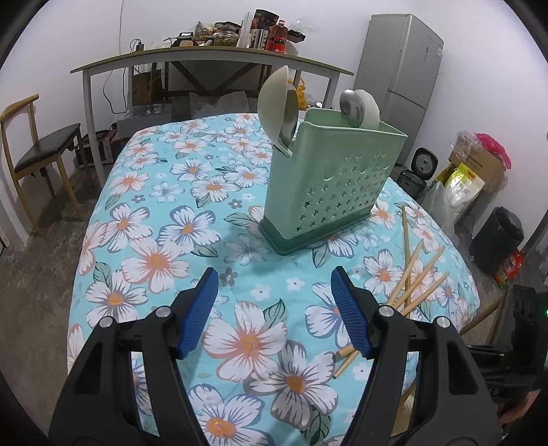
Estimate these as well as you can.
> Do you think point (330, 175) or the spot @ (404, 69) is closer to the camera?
point (330, 175)
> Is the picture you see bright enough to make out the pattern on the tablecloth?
Yes, the scene is well lit and the tablecloth's pattern shows clearly.
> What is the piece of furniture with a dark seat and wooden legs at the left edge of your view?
It is a chair, only partly in view.
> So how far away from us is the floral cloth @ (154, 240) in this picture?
19.8 cm
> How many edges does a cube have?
A cube has twelve edges.
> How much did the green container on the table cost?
I can't tell what the green container cost from a photo.
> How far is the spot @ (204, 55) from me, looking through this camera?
58.0 cm
